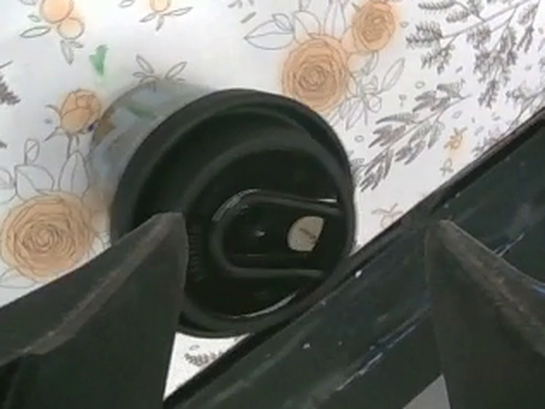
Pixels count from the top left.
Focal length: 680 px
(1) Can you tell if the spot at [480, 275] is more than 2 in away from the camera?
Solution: yes
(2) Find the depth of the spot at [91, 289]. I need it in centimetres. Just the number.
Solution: 10.2
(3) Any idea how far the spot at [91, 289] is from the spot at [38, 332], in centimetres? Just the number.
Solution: 1.6
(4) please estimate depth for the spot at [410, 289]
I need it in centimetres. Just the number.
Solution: 42.7
